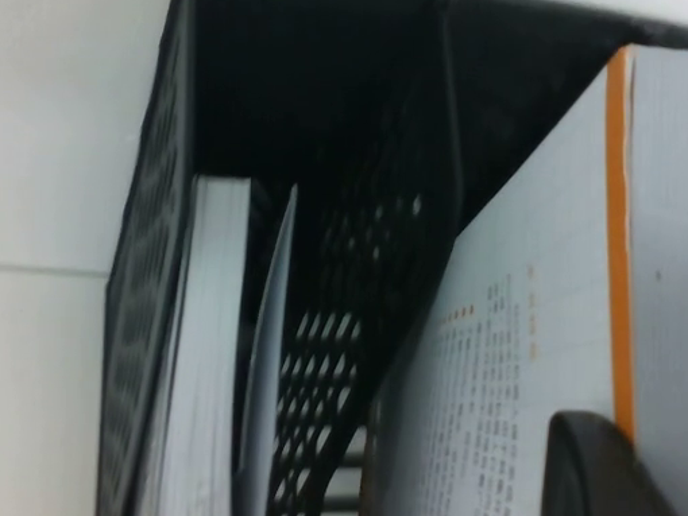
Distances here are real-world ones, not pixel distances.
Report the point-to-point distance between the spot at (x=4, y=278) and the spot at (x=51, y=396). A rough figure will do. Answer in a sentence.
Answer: That's roughly 8 cm.
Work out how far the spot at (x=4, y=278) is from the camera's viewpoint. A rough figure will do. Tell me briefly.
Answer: Looks like 49 cm.
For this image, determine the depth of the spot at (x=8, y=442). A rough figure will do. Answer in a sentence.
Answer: The camera is 45 cm from the spot at (x=8, y=442).
